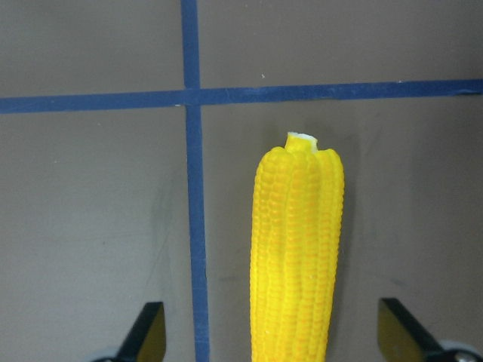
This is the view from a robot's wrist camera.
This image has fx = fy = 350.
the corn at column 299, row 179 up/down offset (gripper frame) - Up 57 mm
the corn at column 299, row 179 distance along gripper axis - 24 mm
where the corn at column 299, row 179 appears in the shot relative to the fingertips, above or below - Above
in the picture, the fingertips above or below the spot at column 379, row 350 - Above
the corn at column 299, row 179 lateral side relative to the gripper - Right
